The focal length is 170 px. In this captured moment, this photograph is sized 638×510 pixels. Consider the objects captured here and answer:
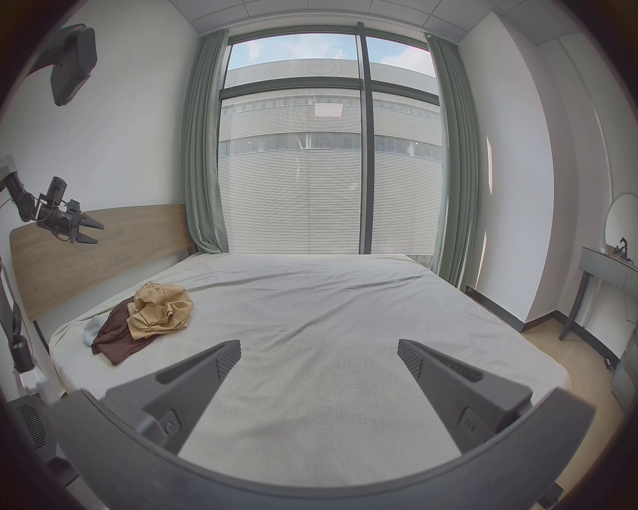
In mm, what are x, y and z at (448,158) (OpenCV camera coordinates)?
(1151, -865, 1179)

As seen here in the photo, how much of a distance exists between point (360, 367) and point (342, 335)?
13.3 centimetres

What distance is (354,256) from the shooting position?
1.44 metres

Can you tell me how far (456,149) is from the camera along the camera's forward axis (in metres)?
1.14

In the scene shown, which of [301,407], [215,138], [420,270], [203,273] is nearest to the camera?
[301,407]

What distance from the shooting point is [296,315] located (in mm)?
615

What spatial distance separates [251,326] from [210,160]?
1447mm

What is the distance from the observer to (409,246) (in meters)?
1.49

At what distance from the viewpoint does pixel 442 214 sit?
52.38 inches

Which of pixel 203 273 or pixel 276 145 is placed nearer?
pixel 203 273

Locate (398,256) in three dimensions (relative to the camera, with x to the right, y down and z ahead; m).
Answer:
(0.698, 0.006, 1.419)

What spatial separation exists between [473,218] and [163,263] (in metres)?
2.73

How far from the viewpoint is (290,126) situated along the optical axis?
1343mm

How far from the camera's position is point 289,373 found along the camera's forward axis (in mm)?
375

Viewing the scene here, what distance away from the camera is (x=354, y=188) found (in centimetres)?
149.6

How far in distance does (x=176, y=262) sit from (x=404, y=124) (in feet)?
7.96

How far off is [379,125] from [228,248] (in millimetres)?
1813

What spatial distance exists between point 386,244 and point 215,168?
168.3 centimetres

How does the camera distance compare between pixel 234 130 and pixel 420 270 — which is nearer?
pixel 420 270

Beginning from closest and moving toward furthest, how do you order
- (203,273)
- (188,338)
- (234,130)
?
(188,338) < (203,273) < (234,130)

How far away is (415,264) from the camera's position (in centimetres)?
120.6

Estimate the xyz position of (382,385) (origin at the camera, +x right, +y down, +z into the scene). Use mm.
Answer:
(148, 301, 325)

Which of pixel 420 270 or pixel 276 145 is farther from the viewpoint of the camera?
pixel 276 145
